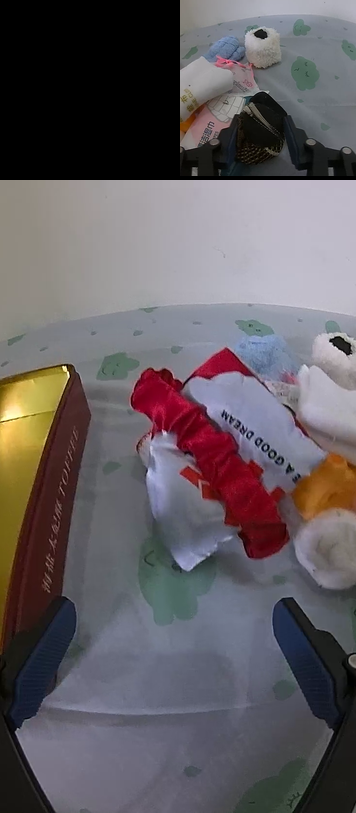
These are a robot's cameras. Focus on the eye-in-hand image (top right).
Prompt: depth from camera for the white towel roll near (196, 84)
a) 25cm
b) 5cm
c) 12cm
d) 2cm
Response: c

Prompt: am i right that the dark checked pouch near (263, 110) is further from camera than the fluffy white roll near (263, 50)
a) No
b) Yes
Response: a

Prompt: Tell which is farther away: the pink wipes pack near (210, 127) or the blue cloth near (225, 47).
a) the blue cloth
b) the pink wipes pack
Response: a

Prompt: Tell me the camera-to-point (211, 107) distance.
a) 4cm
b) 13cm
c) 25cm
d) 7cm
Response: b

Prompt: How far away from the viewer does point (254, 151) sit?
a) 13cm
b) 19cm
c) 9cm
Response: c

